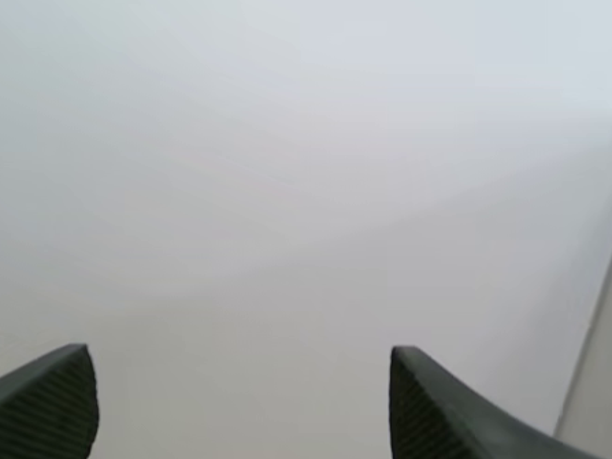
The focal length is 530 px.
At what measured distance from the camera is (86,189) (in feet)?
1.559

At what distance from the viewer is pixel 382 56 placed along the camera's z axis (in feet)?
1.565

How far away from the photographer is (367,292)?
53.3 centimetres

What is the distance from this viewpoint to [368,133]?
495mm

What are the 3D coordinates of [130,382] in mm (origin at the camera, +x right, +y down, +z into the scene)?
(-170, 148, 513)

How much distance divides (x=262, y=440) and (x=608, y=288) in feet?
1.300

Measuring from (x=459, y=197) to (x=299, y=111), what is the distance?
0.180 meters

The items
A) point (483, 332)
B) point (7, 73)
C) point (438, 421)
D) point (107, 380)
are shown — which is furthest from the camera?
point (483, 332)

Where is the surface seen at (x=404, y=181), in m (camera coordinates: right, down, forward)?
(0.095, -0.046, 0.513)

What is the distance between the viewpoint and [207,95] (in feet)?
1.534

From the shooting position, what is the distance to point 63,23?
17.15 inches

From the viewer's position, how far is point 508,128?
511 mm

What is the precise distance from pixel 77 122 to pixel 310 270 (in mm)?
251

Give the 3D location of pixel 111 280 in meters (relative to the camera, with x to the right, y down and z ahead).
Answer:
(-0.181, 0.047, 0.493)

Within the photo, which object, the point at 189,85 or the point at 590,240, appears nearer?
the point at 189,85

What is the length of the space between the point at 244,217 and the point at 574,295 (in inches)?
14.15

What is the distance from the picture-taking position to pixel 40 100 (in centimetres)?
45.3

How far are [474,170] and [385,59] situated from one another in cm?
13.9

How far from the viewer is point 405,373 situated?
0.338 ft

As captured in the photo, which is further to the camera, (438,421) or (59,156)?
(59,156)

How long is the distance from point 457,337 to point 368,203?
6.89 inches

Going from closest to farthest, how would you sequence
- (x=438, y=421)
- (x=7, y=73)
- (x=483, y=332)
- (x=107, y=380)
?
(x=438, y=421), (x=7, y=73), (x=107, y=380), (x=483, y=332)
